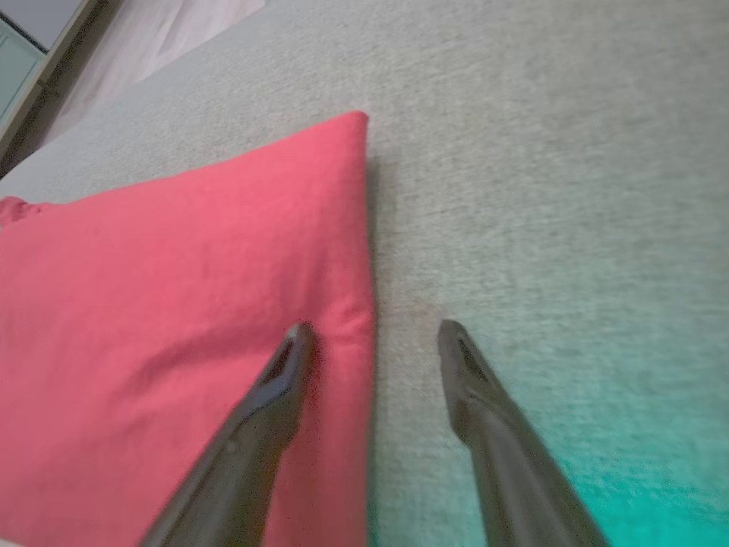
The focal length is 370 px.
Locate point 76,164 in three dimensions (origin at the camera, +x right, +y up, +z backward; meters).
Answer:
(-0.225, 0.085, -0.296)

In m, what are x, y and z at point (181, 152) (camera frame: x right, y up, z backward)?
(-0.098, 0.064, -0.204)

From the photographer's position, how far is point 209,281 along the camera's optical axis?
0.352 ft

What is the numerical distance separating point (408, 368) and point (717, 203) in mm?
78

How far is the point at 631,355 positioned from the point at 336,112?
0.425 ft

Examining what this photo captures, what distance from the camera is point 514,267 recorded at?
9.3 centimetres

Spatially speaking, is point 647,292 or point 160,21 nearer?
point 647,292

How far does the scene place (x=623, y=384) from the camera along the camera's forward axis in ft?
0.242

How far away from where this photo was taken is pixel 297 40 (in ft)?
0.655

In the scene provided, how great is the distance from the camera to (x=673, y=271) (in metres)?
0.078

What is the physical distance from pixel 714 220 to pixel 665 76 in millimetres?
44

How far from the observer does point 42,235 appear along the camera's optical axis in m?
0.151

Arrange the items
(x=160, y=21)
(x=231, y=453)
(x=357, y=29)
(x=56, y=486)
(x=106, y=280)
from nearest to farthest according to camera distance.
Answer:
1. (x=231, y=453)
2. (x=56, y=486)
3. (x=106, y=280)
4. (x=357, y=29)
5. (x=160, y=21)

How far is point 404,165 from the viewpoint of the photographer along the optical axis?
123 mm

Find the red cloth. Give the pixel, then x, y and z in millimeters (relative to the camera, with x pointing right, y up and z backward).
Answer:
(171,304), at (-56, -9, -108)

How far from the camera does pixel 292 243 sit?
103 millimetres

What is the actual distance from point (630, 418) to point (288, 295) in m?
0.083

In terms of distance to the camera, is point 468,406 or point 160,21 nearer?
point 468,406
